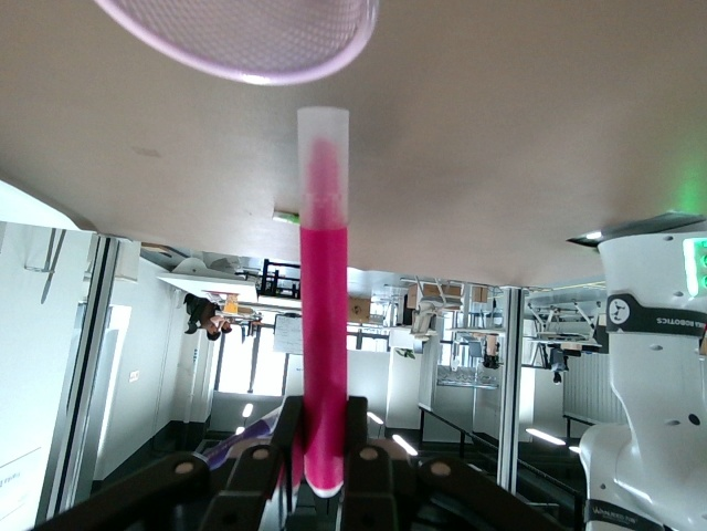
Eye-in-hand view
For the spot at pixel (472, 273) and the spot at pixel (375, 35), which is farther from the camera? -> spot at pixel (472, 273)
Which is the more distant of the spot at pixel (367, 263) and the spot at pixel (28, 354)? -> spot at pixel (28, 354)
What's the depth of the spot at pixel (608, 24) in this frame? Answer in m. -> 0.245
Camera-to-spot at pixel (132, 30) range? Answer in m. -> 0.143
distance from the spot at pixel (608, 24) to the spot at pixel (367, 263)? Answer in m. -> 0.896
